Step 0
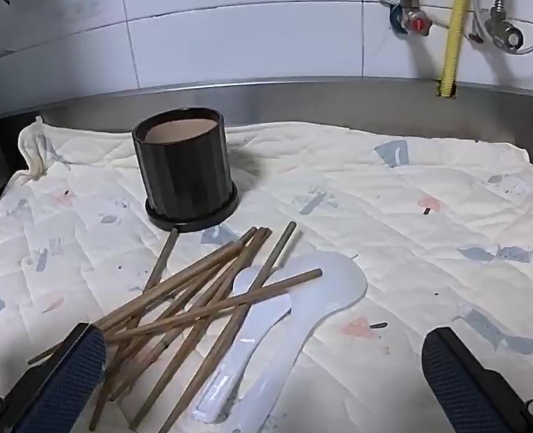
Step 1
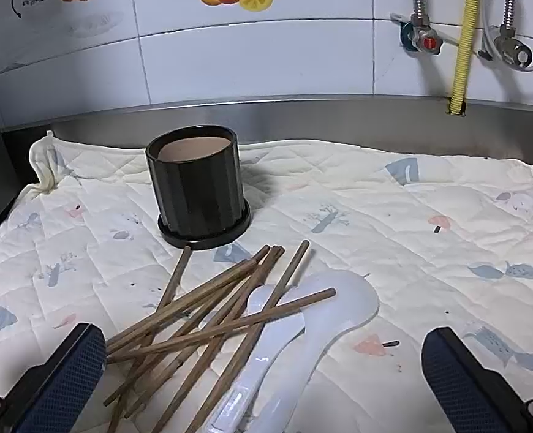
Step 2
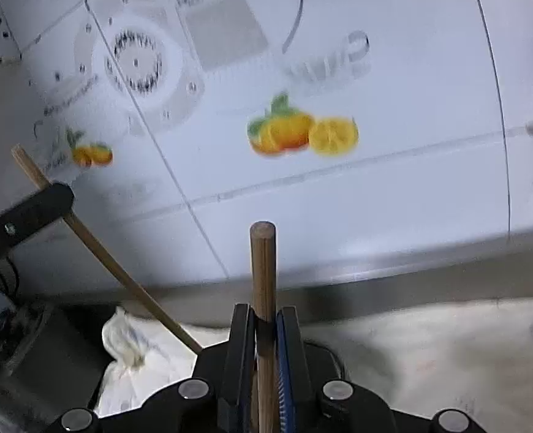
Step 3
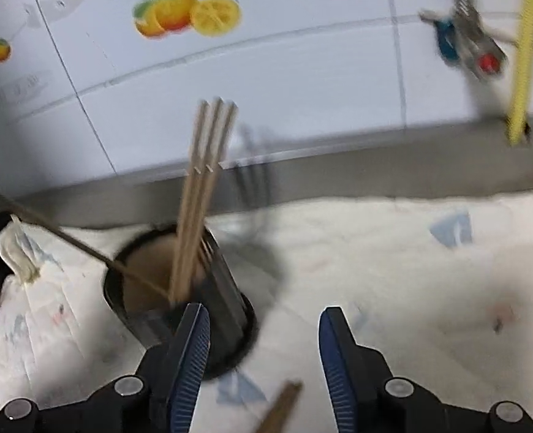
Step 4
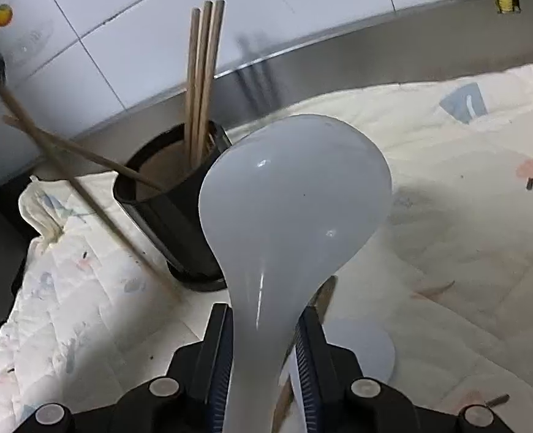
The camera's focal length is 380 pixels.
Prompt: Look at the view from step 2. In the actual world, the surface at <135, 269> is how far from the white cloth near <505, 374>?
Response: About 477 mm, straight-line.

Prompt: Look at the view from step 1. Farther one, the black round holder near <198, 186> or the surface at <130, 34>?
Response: The surface at <130, 34> is more distant.

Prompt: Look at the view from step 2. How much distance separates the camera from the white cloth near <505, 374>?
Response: 306 mm from the camera.

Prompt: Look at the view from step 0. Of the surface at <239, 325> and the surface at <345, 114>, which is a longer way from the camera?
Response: The surface at <345, 114> is further away.

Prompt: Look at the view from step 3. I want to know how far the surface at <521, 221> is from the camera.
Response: Depth: 327 mm.

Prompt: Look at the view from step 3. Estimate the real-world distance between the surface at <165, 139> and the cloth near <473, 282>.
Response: Close to 347 mm.

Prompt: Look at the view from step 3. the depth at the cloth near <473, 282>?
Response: Looks like 315 mm.

